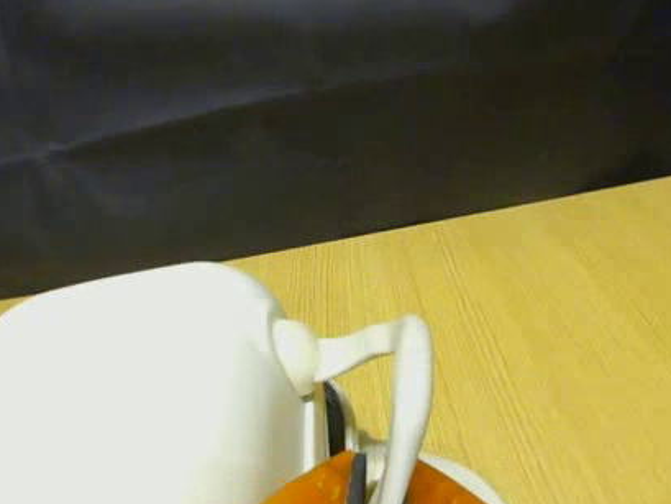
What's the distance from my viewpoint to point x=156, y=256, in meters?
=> Maybe 0.545 meters.
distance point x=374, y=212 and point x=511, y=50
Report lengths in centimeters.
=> 22.9 centimeters
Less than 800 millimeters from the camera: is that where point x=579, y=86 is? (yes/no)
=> yes
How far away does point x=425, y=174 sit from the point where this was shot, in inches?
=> About 19.9 inches from the camera.
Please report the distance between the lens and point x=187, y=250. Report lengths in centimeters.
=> About 54.2 centimeters.
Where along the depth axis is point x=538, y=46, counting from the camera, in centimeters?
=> 43.1 centimeters or so.
